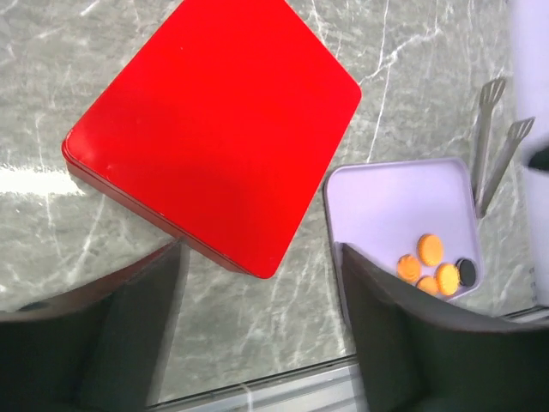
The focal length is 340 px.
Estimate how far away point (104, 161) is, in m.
0.24
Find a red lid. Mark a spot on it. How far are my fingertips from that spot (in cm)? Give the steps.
Where the fingertips would meet: at (259, 248), depth ≈ 14.9 cm
Red lid: at (218, 129), depth ≈ 28.7 cm
Ahead = object depth - fingertip depth = 28.7 - 14.9 = 13.8 cm
Right of the fingertips ≈ -4.1 cm
Down from the fingertips ≈ -8.5 cm
Straight-line distance = √(ahead² + right² + down²) = √(13.8² + (-4.1)² + (-8.5)²) = 16.7 cm
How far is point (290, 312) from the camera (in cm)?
39.1
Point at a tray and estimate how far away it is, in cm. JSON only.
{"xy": [382, 205], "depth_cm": 47.4}
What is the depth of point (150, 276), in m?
0.10
